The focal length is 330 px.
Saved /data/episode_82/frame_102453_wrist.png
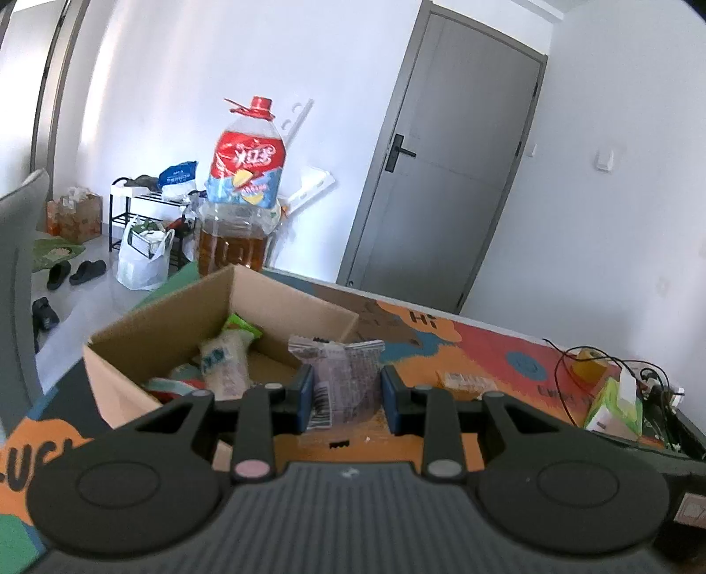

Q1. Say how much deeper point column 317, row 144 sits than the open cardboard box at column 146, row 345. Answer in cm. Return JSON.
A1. {"value_cm": 153.8}

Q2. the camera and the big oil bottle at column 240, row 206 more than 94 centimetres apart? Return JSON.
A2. {"value": false}

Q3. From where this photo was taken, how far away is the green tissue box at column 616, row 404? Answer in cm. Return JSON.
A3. {"value_cm": 36.1}

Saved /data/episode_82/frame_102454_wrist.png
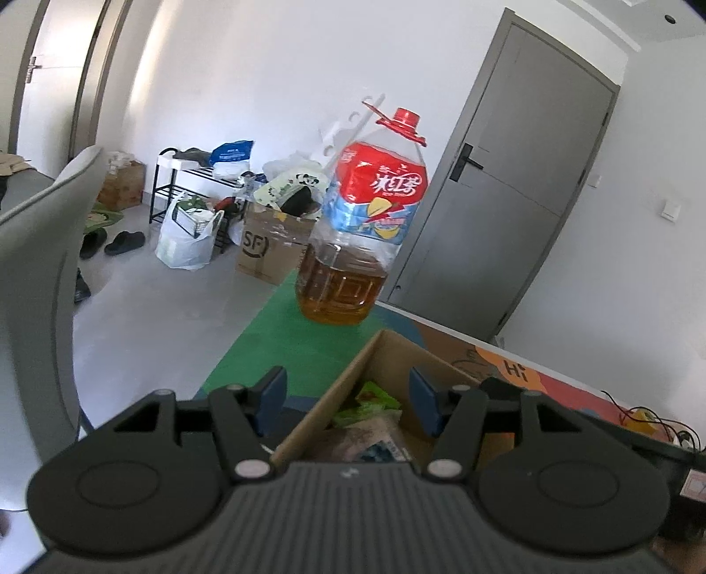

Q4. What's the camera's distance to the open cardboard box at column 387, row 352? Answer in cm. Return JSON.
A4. {"value_cm": 31.2}

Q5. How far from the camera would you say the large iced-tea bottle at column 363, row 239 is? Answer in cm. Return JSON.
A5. {"value_cm": 39.3}

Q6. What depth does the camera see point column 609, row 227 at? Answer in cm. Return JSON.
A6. {"value_cm": 126.6}

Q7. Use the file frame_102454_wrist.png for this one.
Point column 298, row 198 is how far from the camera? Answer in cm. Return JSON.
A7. {"value_cm": 159.8}

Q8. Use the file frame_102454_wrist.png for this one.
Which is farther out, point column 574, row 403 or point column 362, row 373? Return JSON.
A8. {"value": "point column 574, row 403"}

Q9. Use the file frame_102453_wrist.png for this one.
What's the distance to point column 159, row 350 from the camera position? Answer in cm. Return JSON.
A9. {"value_cm": 26.6}

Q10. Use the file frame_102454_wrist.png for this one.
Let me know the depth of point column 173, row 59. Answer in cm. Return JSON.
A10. {"value_cm": 155.9}

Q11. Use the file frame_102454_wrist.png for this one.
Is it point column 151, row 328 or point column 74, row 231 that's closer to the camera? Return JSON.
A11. {"value": "point column 74, row 231"}

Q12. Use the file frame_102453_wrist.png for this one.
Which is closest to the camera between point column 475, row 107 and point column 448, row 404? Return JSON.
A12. {"value": "point column 448, row 404"}

